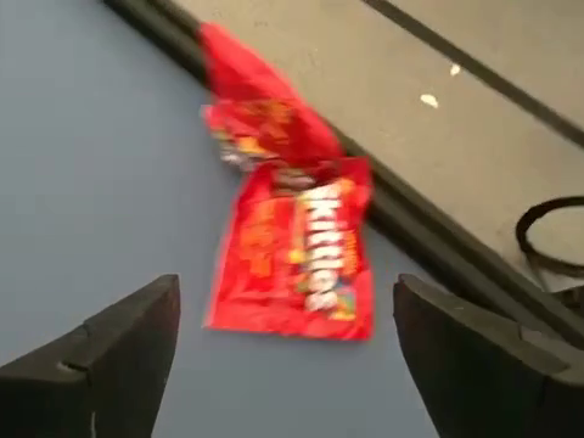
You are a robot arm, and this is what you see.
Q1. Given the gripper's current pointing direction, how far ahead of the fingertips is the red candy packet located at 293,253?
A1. 0.057 metres.

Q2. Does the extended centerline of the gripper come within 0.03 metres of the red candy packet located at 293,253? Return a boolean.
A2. True

